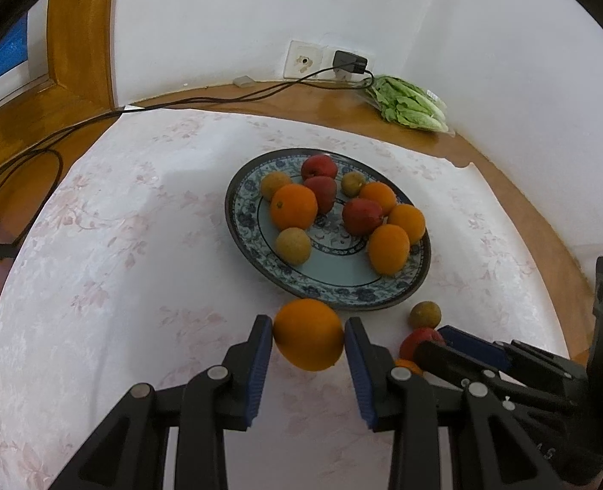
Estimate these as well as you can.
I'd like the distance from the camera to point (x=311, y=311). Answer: 11.8 centimeters
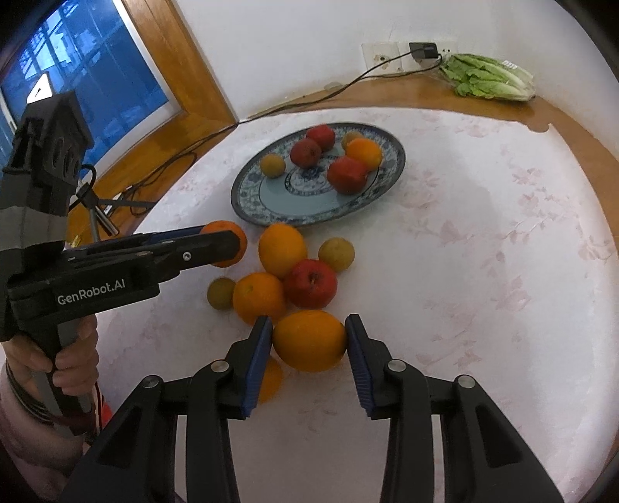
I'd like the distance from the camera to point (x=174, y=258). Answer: 11.0 centimeters
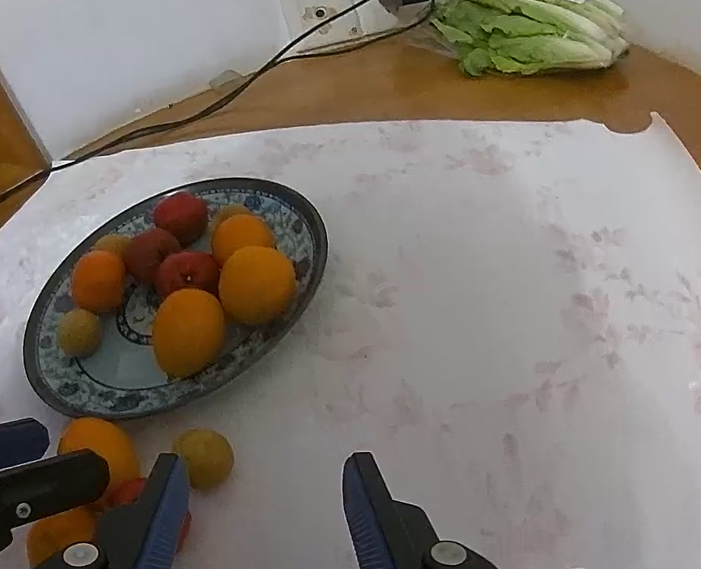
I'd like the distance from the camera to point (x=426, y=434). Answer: 16.8 centimeters
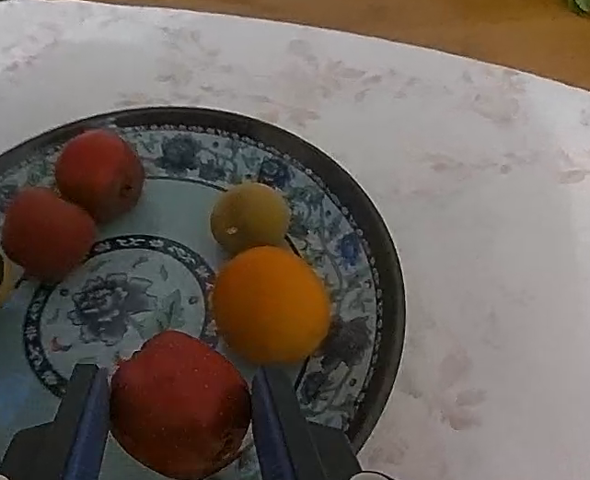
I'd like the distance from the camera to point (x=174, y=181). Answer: 21.3 centimeters
